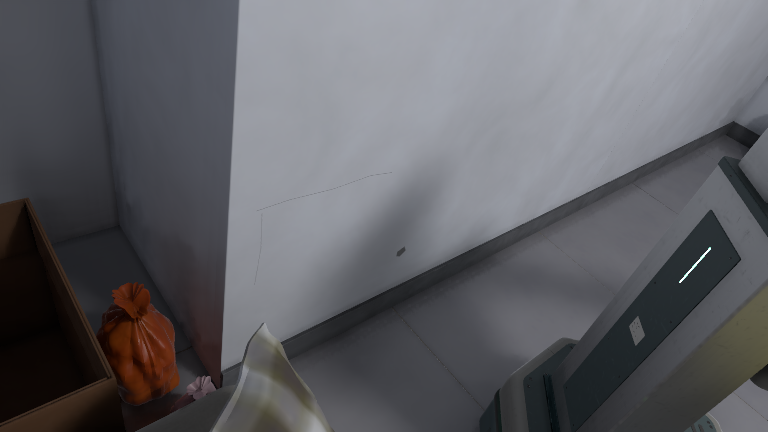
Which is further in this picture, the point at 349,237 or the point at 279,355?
the point at 349,237

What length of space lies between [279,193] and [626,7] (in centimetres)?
109.4

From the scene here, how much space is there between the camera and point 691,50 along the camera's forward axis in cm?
200.1

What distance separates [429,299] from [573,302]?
54.9 centimetres

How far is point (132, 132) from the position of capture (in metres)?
1.28

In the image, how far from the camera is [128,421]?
4.114ft

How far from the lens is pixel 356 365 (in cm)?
150.8

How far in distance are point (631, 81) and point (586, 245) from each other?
0.69 metres

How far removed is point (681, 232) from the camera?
0.92 metres

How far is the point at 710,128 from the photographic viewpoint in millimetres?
3049

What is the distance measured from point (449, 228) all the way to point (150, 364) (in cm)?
89.3

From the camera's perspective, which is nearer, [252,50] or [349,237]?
[252,50]

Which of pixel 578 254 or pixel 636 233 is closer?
pixel 578 254

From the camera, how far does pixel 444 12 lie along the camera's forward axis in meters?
0.99

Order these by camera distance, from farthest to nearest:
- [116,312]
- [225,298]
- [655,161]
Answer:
[655,161]
[116,312]
[225,298]

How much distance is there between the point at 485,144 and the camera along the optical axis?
4.684ft

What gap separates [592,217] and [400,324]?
1.15 metres

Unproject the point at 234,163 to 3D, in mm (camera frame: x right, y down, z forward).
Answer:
(-252, -89, 898)

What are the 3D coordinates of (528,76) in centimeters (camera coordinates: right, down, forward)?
(36.5, -35.3, 134.4)

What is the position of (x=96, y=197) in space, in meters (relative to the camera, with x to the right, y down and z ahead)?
(-0.853, -0.055, 1.577)

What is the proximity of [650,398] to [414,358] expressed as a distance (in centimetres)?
76.2

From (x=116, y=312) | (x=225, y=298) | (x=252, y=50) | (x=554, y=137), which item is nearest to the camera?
(x=252, y=50)

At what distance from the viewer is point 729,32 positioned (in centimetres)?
215.6
